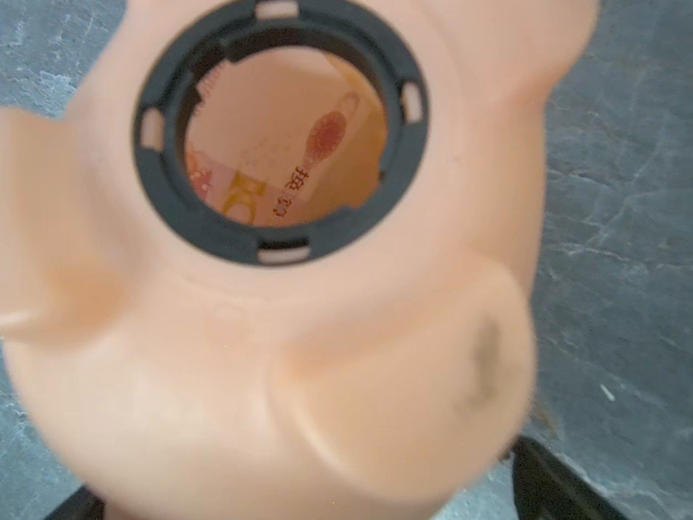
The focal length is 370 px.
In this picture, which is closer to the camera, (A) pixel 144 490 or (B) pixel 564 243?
(A) pixel 144 490

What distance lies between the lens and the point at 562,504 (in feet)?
0.25

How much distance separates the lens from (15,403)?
17.5 cm

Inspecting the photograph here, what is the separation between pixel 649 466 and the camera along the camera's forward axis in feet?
0.41

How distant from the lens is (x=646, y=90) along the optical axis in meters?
0.13

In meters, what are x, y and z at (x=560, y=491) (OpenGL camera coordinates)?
(0.043, -0.044, -0.078)

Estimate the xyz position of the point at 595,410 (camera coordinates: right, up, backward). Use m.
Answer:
(0.084, -0.047, -0.129)

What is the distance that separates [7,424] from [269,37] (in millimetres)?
221

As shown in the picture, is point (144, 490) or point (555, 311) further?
point (555, 311)

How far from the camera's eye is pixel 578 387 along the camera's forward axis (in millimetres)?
130

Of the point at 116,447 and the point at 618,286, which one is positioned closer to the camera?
the point at 116,447

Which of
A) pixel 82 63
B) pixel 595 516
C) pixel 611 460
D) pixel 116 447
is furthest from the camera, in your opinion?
pixel 82 63

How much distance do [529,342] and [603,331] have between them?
0.347ft

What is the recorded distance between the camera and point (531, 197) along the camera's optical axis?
0.06 m

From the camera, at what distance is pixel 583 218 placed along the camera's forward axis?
0.431 feet

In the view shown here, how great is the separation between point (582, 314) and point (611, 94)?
0.07 metres

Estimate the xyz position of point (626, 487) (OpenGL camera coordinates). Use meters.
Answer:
(0.092, -0.070, -0.127)

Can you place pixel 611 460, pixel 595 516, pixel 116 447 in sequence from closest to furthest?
pixel 116 447 < pixel 595 516 < pixel 611 460

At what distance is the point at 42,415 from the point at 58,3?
22.0cm

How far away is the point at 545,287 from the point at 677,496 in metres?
0.07

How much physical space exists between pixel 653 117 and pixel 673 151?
0.041 ft

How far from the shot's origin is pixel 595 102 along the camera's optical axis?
13.2 cm

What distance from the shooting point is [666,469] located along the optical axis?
0.12 meters
